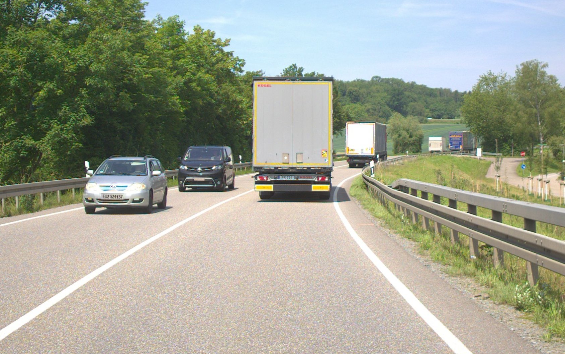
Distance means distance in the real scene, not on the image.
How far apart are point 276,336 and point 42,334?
199 cm

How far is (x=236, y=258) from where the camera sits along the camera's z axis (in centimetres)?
1701

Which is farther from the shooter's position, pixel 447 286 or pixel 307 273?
pixel 307 273

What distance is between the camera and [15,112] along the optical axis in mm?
51623

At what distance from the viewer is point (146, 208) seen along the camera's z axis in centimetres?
2998

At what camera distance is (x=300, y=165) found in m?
35.6

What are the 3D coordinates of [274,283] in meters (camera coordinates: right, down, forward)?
(-0.09, 1.27, 13.76)

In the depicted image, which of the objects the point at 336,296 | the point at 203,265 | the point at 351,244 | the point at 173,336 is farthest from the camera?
the point at 351,244

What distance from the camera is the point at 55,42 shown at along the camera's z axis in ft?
169

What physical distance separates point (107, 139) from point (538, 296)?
164 ft

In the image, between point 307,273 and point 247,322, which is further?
point 307,273

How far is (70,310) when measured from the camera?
11.3 metres

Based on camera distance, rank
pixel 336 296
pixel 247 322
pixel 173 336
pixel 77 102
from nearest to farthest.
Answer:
pixel 173 336
pixel 247 322
pixel 336 296
pixel 77 102

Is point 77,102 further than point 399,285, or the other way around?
point 77,102

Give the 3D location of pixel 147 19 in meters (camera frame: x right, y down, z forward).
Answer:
(-7.23, -8.32, 61.12)

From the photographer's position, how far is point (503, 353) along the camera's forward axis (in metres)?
9.06

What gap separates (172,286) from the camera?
13.4 metres

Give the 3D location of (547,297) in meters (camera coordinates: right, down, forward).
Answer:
(2.77, 1.26, 12.06)

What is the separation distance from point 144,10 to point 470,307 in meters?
49.8

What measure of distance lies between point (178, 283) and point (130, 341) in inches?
174

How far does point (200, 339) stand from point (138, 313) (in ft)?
5.55

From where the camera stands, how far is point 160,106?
6430 centimetres

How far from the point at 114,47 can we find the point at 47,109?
18.5 ft
